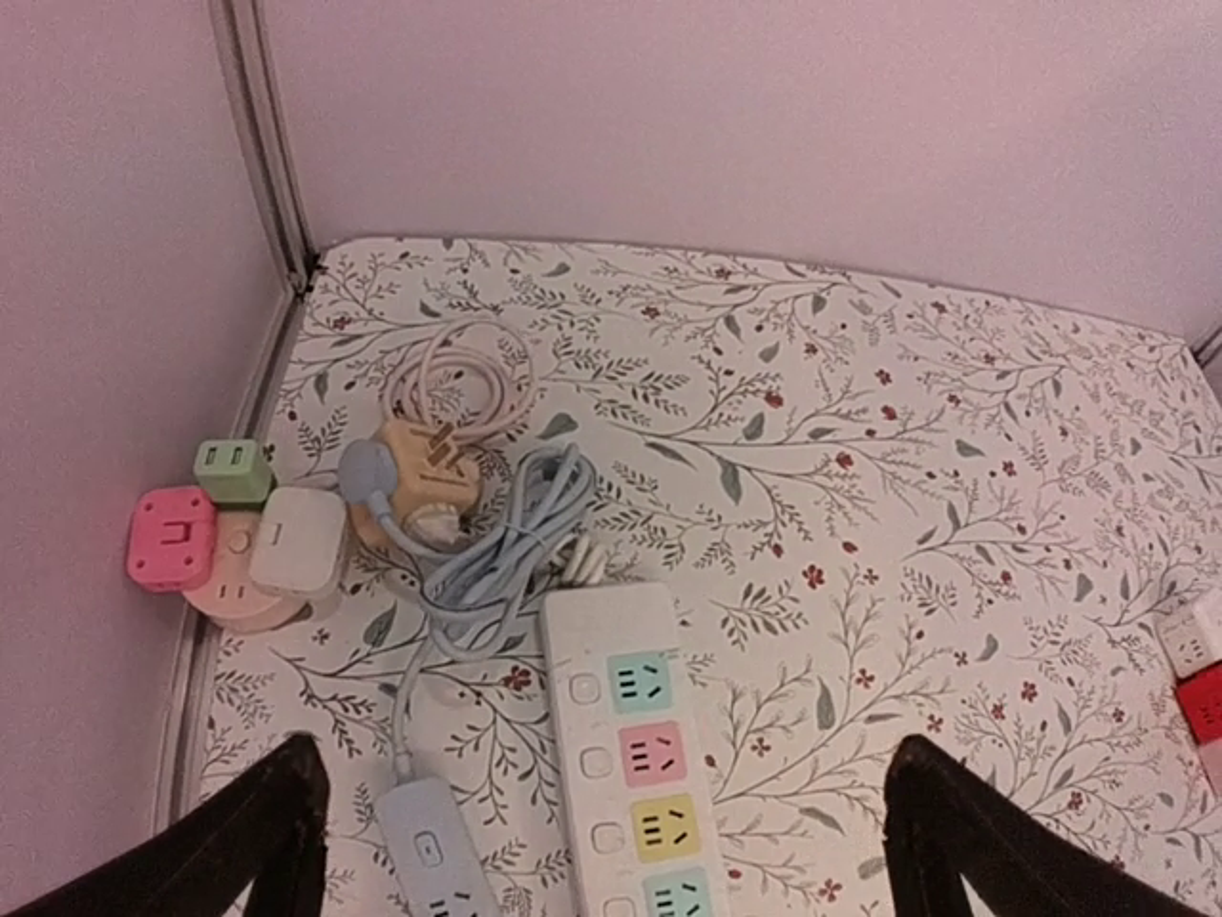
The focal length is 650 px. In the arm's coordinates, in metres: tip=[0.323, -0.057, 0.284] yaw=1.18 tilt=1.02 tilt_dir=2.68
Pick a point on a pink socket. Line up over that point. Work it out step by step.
Pink socket: pixel (652, 749)
Where the gripper would land: (544, 815)
Offset right in the picture ≈ 0.056 m
Offset up in the picture ≈ 0.036 m
Picture right, in the arm's axes = (cos(yaw), sin(yaw)) = (cos(1.18), sin(1.18)) = (0.381, 0.925)
Picture up, in the arm's axes = (-sin(yaw), cos(yaw)) = (-0.925, 0.381)
Move = offset right * picture right + offset up * picture up = 0.056 * (0.381, 0.925) + 0.036 * (-0.925, 0.381) = (-0.012, 0.066) m
Target = tip + move = (0.323, -0.057) + (-0.012, 0.066) = (0.311, 0.009) m
Length of the move = sqrt((-0.012)^2 + 0.066^2) = 0.067 m
Lined up already (within 0.02 m)? 0.067 >= 0.02, so no
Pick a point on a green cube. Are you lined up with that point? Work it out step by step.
Green cube: pixel (235, 476)
Where the gripper would land: (544, 815)
Offset right in the picture ≈ -0.194 m
Offset up in the picture ≈ 0.166 m
Picture right, in the arm's axes = (cos(yaw), sin(yaw)) = (cos(1.18), sin(1.18)) = (0.381, 0.925)
Picture up, in the arm's axes = (-sin(yaw), cos(yaw)) = (-0.925, 0.381)
Move = offset right * picture right + offset up * picture up = -0.194 * (0.381, 0.925) + 0.166 * (-0.925, 0.381) = (-0.227, -0.116) m
Target = tip + move = (0.323, -0.057) + (-0.227, -0.116) = (0.096, -0.173) m
Length of the move = sqrt((-0.227)^2 + (-0.116)^2) = 0.255 m
Lined up (within 0.02 m)? 0.255 >= 0.02, so no
